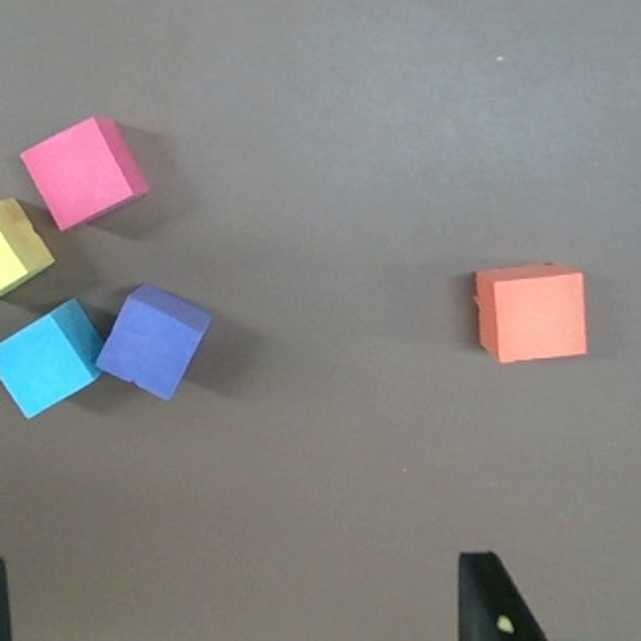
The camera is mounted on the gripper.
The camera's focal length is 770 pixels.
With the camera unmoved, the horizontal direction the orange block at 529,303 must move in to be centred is left.
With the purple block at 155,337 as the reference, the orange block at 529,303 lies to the right in the picture.
